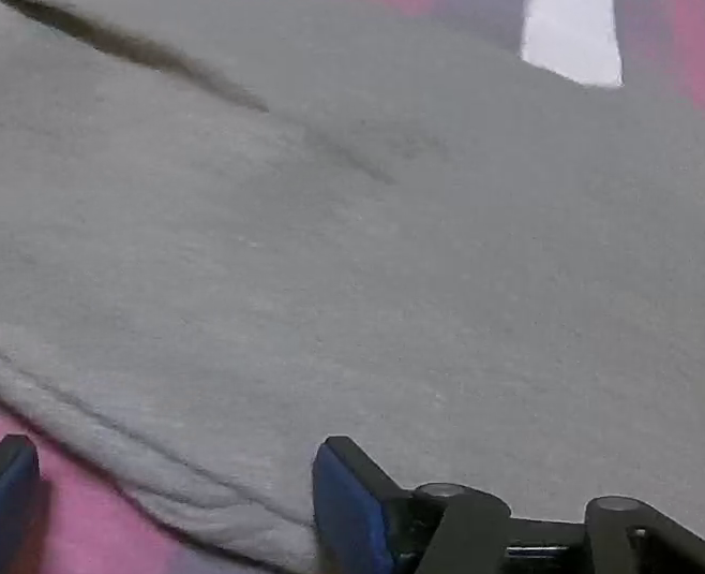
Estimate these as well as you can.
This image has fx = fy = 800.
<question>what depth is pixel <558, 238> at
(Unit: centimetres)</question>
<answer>25.9</answer>
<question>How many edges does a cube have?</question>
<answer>A cube has twelve edges.</answer>
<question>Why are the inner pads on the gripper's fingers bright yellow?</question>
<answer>They aren't yellow; they're dark blue.</answer>
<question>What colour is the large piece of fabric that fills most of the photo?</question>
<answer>The large piece of fabric is grey.</answer>
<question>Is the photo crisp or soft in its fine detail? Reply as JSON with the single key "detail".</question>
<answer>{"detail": "soft"}</answer>
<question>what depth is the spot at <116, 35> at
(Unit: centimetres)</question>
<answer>23.9</answer>
